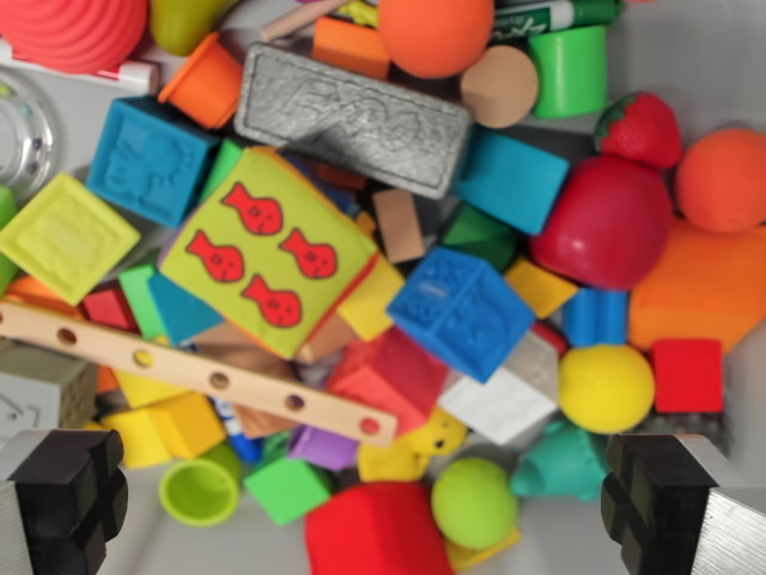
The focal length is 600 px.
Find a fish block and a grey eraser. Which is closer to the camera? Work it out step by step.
Fish block: at (268, 246), depth ≈ 29.1 cm
Grey eraser: at (352, 120), depth ≈ 32.8 cm
Depths: 29.1 < 32.8
Closer to the camera: fish block
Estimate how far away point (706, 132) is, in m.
0.382
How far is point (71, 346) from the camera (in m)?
0.399
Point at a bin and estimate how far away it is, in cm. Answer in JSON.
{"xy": [741, 73], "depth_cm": 37.0}
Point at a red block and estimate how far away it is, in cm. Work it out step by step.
Pixel: (378, 533)
Edges: (304, 527), (437, 527)
Apparent size = 437 - 304 = 133 px
Real size ≈ 9.7 cm
Depth = focal length · real size / apparent size = 600 · 9.7 / 133 = 43.8 cm
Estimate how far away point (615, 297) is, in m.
0.387
